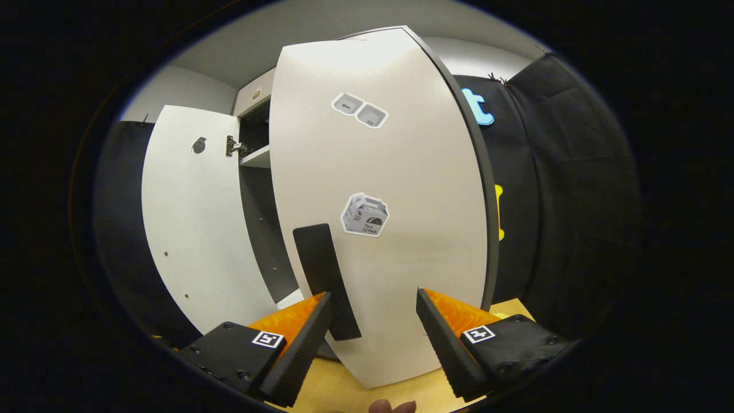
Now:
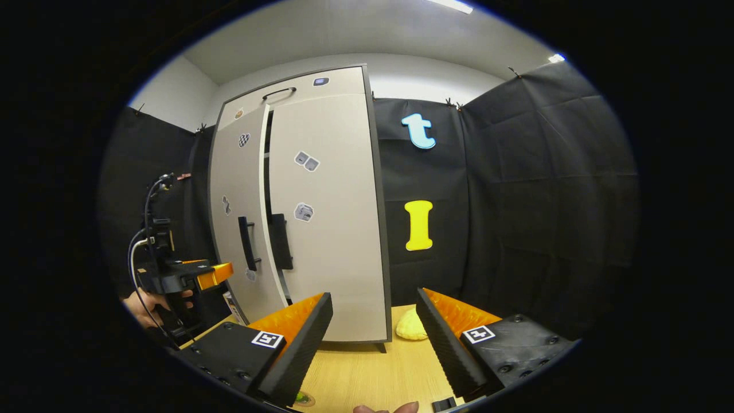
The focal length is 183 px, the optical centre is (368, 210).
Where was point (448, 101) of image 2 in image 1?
[491, 76]
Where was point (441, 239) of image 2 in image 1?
[512, 228]
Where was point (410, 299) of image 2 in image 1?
hidden
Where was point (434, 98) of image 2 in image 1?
[476, 73]
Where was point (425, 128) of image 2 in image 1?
[479, 103]
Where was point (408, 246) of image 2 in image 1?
hidden
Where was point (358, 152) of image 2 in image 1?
[444, 113]
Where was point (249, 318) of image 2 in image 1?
hidden
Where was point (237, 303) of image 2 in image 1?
hidden
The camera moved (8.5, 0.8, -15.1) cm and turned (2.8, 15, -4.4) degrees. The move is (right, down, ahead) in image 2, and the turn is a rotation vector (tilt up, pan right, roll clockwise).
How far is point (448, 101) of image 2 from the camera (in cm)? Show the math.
Same point in image 1: (491, 76)
Lens distortion: too large to triangulate
Estimated depth ≈ 106.2 cm
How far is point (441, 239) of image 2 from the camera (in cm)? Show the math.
Same point in image 1: (512, 228)
Lens distortion: too large to triangulate
Estimated depth ≈ 106.7 cm
